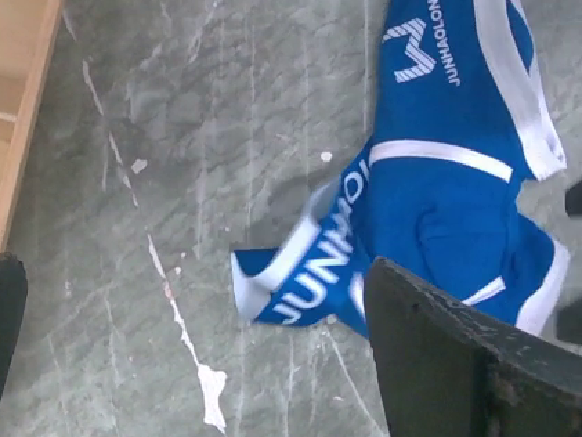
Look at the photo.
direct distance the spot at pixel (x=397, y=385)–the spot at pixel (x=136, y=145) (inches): 9.0
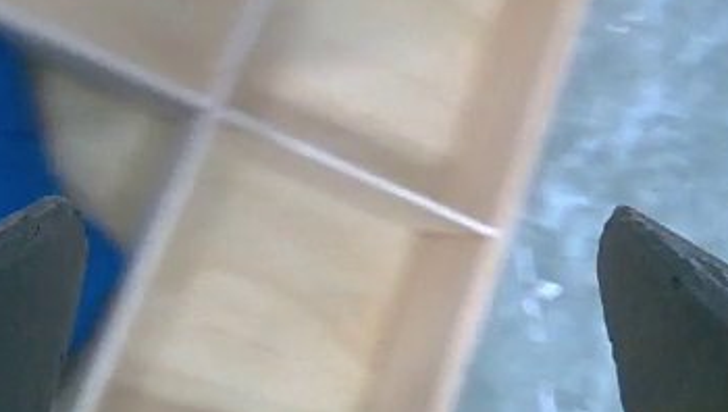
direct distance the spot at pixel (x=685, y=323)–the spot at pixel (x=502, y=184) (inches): 8.5
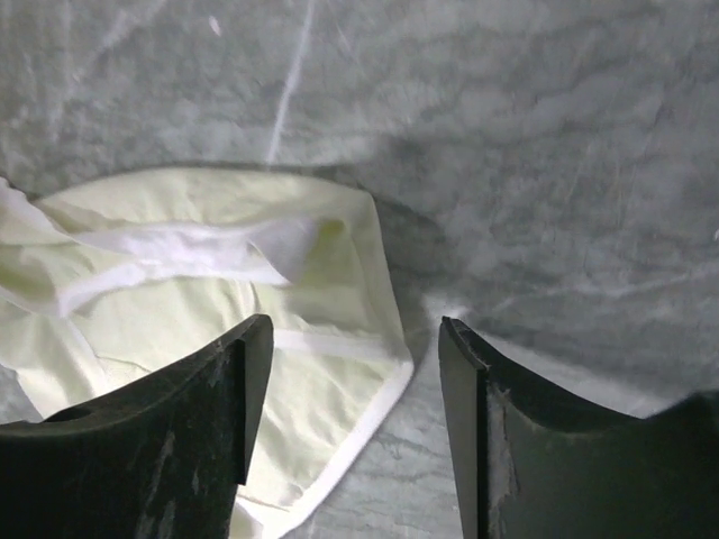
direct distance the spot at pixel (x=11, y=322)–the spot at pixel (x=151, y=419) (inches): 10.3
